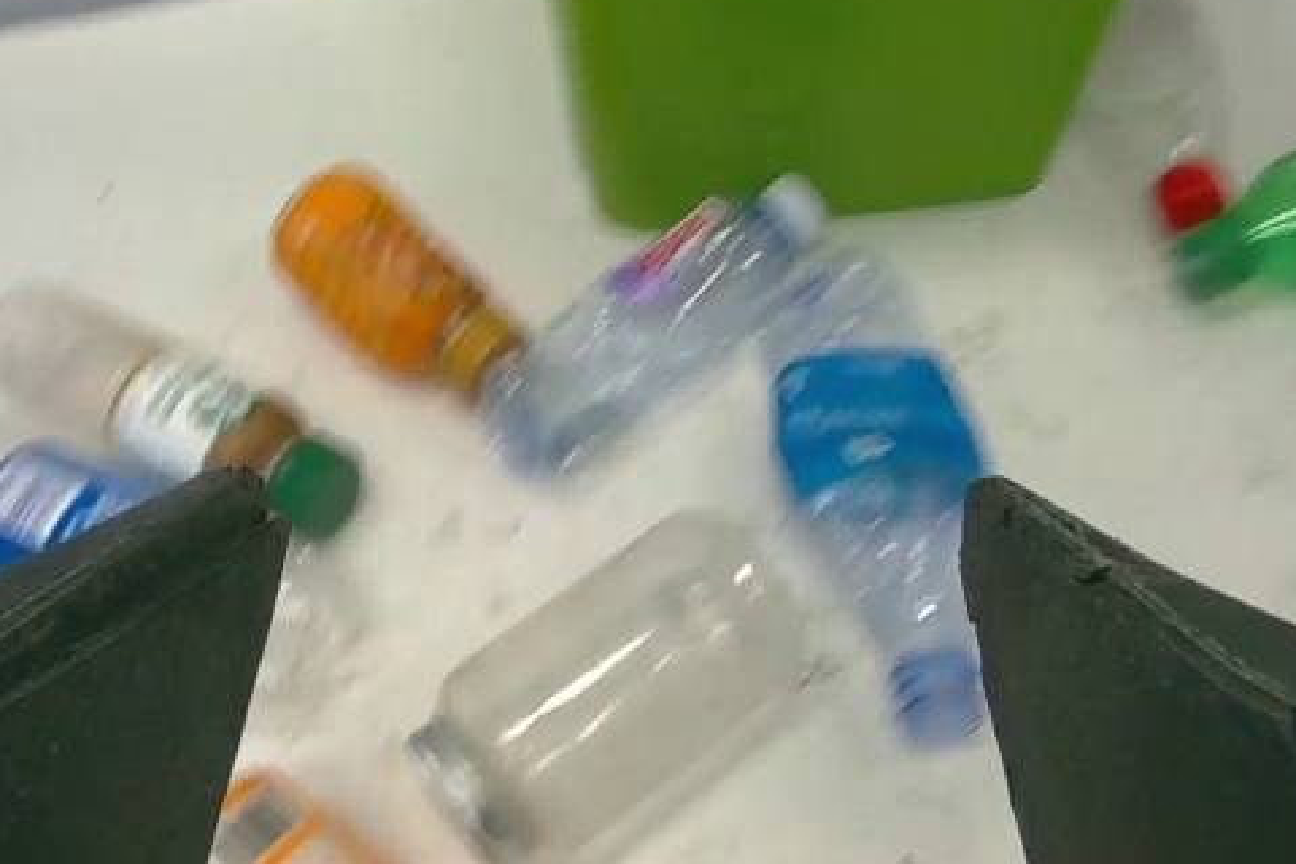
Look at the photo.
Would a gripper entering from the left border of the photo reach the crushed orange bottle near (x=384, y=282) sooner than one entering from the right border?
yes
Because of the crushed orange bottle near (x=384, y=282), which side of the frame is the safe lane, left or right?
right
